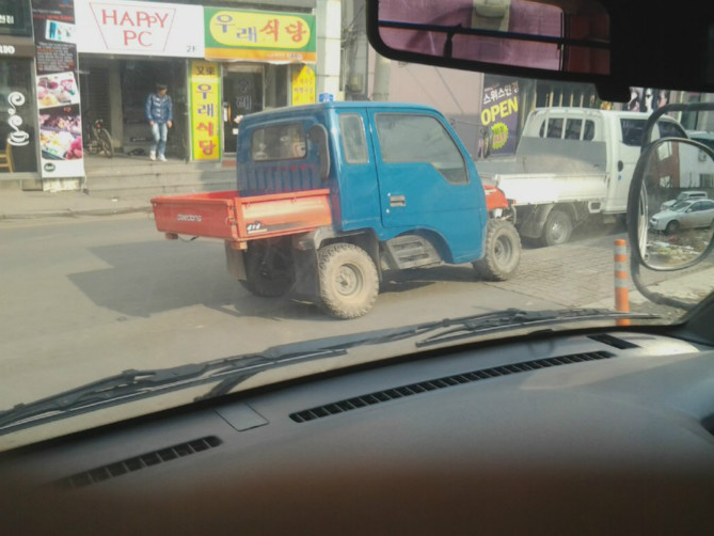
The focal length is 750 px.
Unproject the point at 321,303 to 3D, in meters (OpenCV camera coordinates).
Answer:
(-0.28, 0.28, 5.85)

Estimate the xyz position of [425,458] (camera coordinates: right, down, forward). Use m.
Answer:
(0.21, 0.60, 2.35)

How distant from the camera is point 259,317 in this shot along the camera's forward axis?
17.7 feet

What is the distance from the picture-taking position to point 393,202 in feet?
20.4

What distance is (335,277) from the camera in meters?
6.00

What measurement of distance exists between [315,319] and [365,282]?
641 mm

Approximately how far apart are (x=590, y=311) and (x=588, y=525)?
1.91m

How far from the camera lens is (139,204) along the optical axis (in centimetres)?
1205

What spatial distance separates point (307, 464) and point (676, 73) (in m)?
1.49

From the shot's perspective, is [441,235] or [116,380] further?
[441,235]

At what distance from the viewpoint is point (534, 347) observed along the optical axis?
344 cm

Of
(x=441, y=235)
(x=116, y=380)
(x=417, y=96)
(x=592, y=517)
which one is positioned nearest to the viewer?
(x=592, y=517)

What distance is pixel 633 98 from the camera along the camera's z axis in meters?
2.15

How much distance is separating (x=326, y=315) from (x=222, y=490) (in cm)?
372

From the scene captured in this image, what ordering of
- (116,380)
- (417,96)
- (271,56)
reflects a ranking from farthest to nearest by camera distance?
(271,56), (417,96), (116,380)

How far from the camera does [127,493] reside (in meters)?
2.02

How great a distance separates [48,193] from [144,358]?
34.3ft

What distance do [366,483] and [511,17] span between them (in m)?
1.36

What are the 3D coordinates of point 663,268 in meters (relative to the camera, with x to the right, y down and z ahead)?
(1.49, 0.00, 3.63)

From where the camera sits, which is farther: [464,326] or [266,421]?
[464,326]

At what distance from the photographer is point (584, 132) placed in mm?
9401

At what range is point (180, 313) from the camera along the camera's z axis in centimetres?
536

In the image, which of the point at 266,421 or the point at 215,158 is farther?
the point at 215,158
